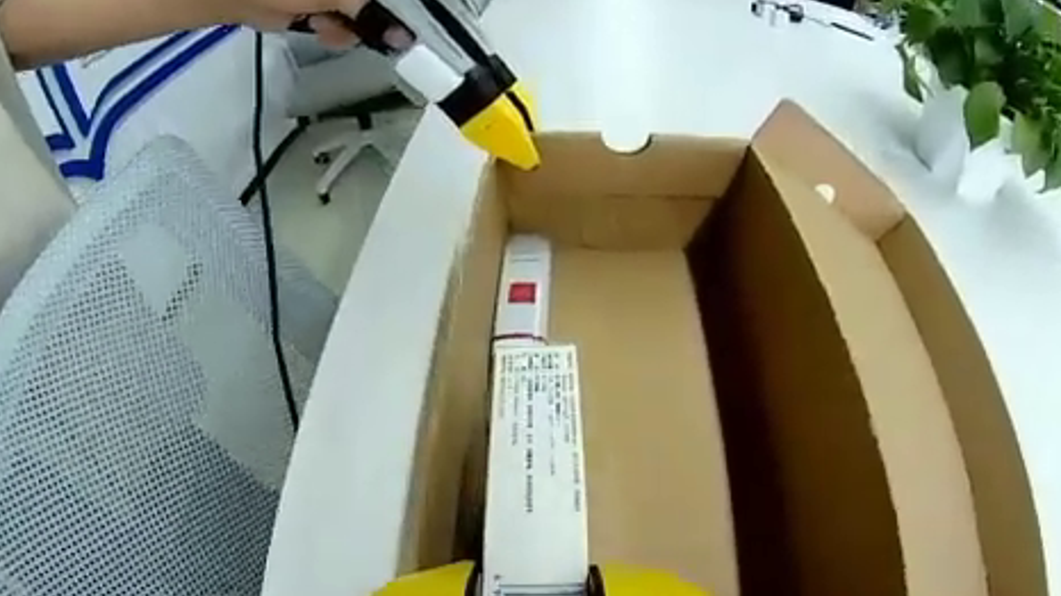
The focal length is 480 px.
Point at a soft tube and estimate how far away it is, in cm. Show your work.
Location: (538, 501)
Endpoints: (483, 531), (586, 531)
Apparent span = 586 - 483 = 103 px
True span ~ 2.6 cm
Distance = focal length * true span / apparent span = 480 * 2.6 / 103 = 12.1 cm
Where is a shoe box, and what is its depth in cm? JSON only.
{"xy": [839, 387], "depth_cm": 16.2}
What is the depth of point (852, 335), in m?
0.166
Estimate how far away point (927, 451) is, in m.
0.162
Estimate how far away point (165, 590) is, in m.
0.166
